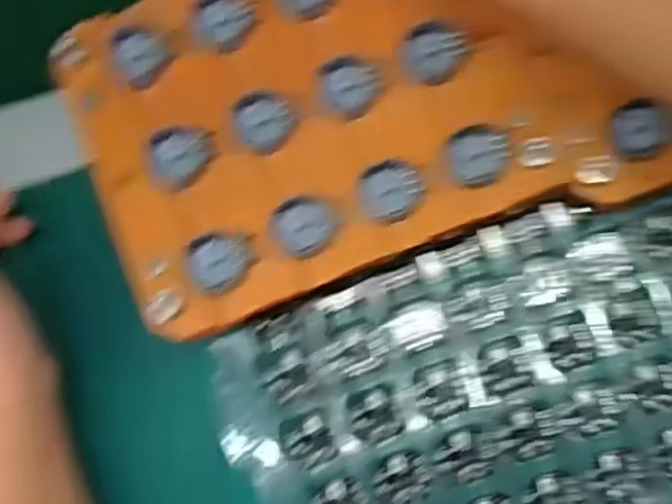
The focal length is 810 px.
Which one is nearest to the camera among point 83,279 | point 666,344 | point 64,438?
point 666,344

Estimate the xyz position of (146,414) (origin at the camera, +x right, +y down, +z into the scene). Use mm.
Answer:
(-95, 85, 442)

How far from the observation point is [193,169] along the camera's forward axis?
0.372 metres

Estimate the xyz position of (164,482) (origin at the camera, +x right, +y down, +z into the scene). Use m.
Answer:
(-0.086, 0.120, 0.432)

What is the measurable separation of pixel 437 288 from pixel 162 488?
18.2 centimetres

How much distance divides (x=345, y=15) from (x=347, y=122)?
49 mm

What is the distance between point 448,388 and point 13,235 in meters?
0.217

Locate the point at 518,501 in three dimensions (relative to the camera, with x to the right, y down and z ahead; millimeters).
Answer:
(84, 114, 356)

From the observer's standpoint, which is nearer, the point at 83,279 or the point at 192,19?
the point at 192,19

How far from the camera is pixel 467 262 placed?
1.213 ft

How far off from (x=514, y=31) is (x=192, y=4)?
14.4cm

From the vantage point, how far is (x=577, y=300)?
14.48 inches

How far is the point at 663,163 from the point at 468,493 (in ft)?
0.547

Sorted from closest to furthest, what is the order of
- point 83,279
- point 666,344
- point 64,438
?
1. point 666,344
2. point 64,438
3. point 83,279

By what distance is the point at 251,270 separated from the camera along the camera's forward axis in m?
0.366

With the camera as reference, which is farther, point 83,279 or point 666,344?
point 83,279

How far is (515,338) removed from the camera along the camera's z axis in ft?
1.215

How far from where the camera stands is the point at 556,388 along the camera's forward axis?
1.189 ft

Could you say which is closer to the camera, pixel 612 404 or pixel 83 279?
pixel 612 404

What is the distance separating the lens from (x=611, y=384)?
35.9cm

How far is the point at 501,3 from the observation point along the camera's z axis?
13.35 inches

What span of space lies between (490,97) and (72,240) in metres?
0.222

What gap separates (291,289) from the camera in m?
0.363
